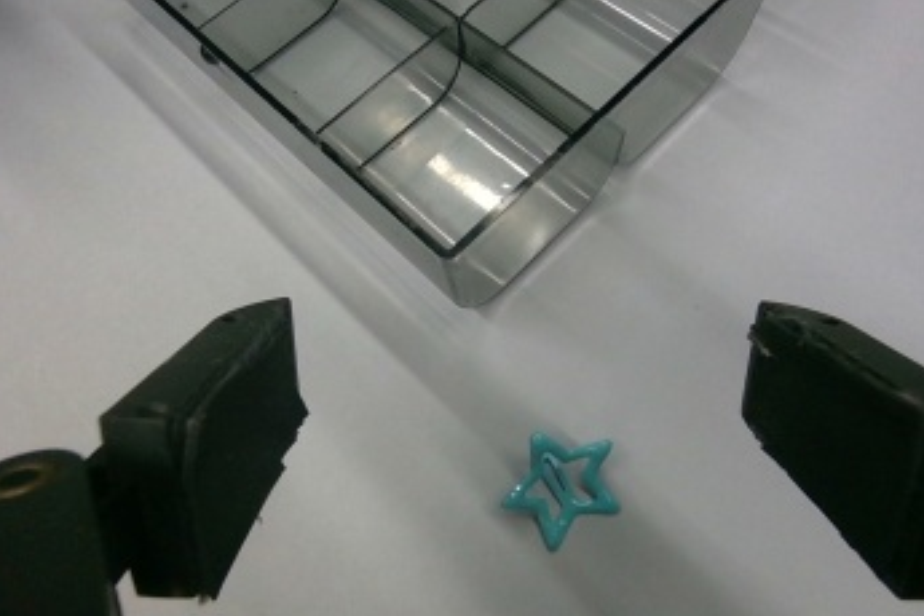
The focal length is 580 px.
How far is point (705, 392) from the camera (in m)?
0.149
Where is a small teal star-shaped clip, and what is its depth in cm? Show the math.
Position in the image: (550, 456)
Edge pixels: (514, 487), (615, 499)
Apparent span = sqrt((615 - 514)^2 + (499 - 487)^2) = 102 px
Real span: about 2.5 cm
Distance = focal length * real span / apparent span = 580 * 2.5 / 102 = 14.2 cm
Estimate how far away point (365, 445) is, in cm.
15.1
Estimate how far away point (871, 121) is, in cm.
17.5
